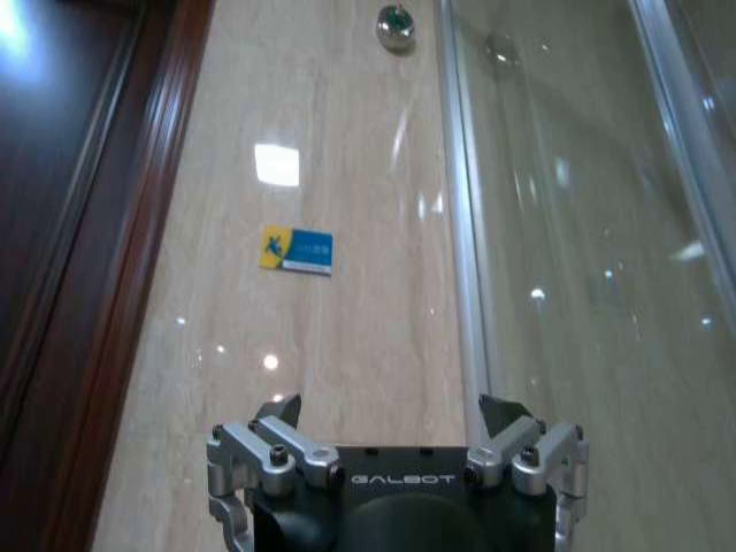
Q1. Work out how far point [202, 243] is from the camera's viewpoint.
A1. 58.7 cm.

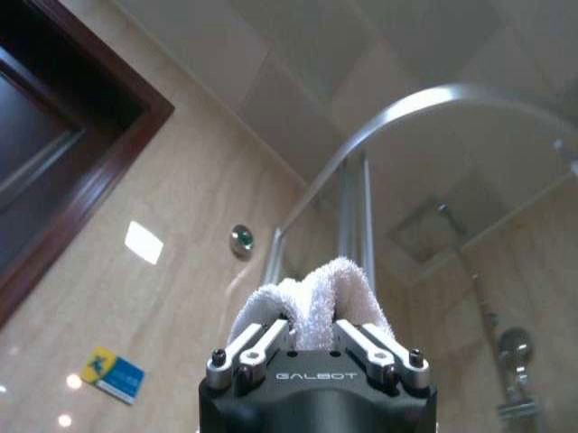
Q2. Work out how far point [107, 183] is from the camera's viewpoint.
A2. 84.0 cm.

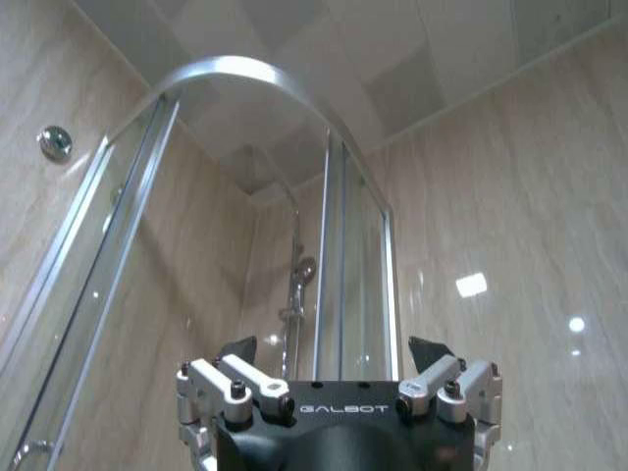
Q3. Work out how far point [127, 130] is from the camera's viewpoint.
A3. 118.0 cm.

